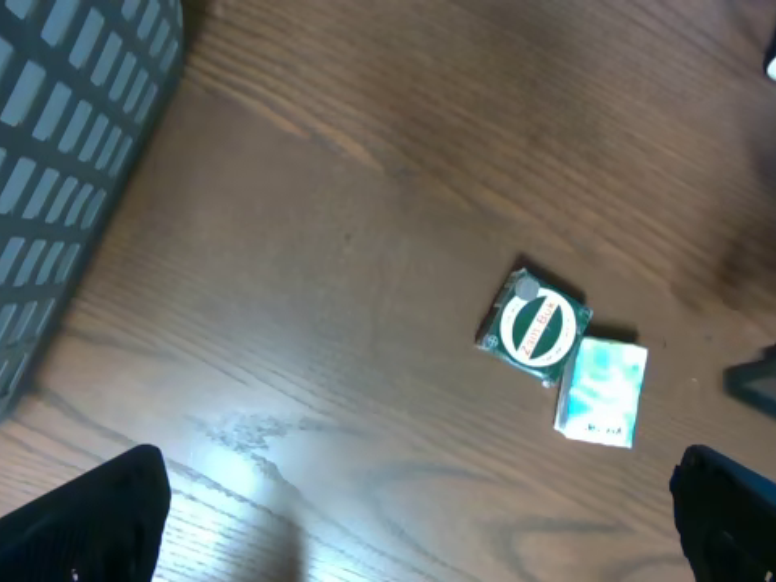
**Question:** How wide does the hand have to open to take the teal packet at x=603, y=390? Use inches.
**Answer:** 2.2 in or so.

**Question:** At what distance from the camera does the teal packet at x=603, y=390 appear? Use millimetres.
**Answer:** The camera is 378 mm from the teal packet at x=603, y=390.

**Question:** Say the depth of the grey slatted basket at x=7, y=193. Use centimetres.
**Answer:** Maybe 22.5 cm.

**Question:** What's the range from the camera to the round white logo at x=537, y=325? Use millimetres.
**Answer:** Roughly 377 mm from the viewpoint.

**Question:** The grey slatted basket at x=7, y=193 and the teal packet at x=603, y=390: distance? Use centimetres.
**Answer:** Estimated: 36.6 cm.

